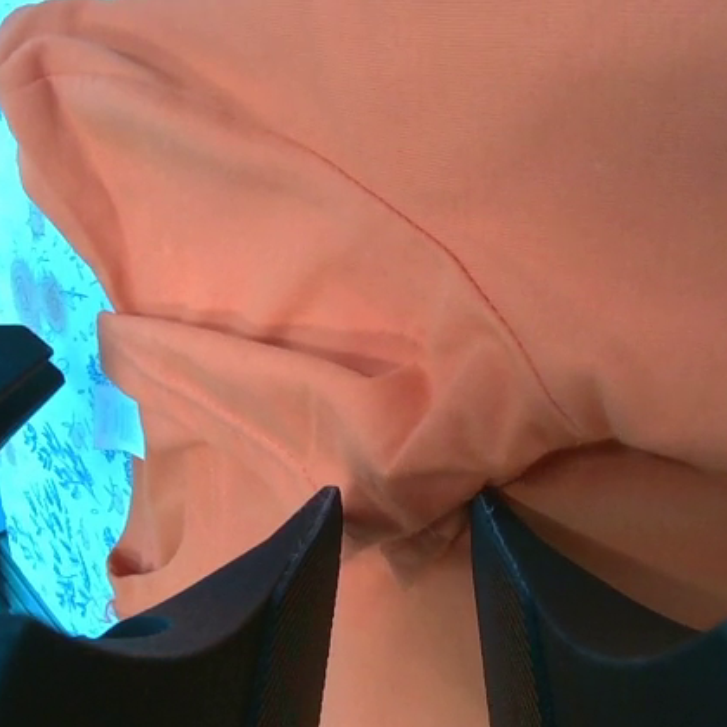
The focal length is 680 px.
Input: Gripper fingertips to the small white label at (120, 433), straight line: more than 10 centimetres? Yes or no?
Output: yes
Input: The orange cloth at (611, 257) stays where it is. Does the small white label at (120, 433) need to move up or down in the image to get there?
Output: up
Input: Toward the orange cloth at (611, 257): must the small white label at (120, 433) shift left or right in the frame?
Output: right
Input: When the orange cloth at (611, 257) is the comparison point, does the small white label at (120, 433) sit farther from the camera or closer to it?
Output: farther
